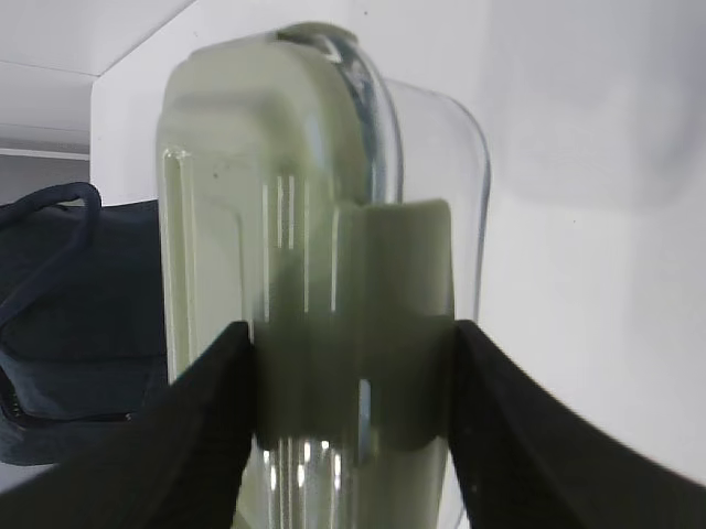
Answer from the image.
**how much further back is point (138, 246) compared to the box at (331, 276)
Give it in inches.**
14

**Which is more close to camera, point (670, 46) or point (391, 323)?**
point (391, 323)

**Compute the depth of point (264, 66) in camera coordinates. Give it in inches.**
4

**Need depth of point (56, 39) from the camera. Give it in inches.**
27

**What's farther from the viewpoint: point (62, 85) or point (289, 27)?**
point (62, 85)

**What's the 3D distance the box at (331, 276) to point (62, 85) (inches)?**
37

